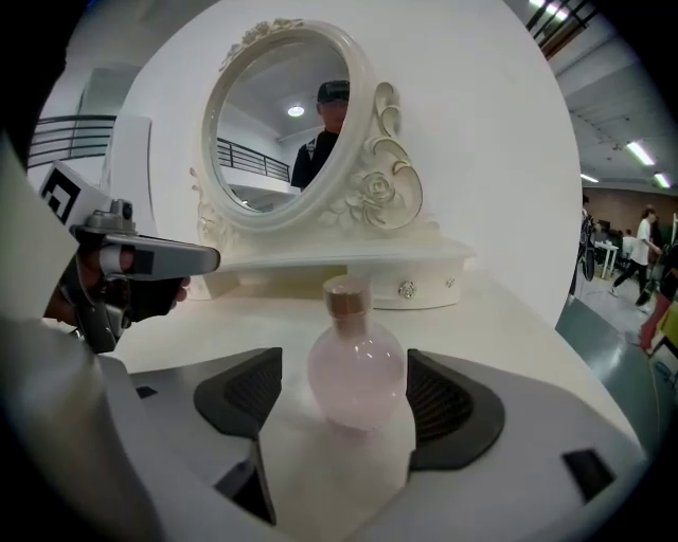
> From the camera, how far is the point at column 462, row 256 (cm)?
That's 18.2 centimeters.
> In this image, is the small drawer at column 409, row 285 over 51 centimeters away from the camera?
no
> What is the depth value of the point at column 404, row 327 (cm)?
Around 19.7 centimeters.
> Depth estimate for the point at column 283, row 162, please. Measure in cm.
454.9 centimeters from the camera.
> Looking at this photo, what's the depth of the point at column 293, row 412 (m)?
The camera is 0.112 meters from the point at column 293, row 412.
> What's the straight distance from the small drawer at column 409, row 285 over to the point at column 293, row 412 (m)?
That's roughly 0.198 meters.
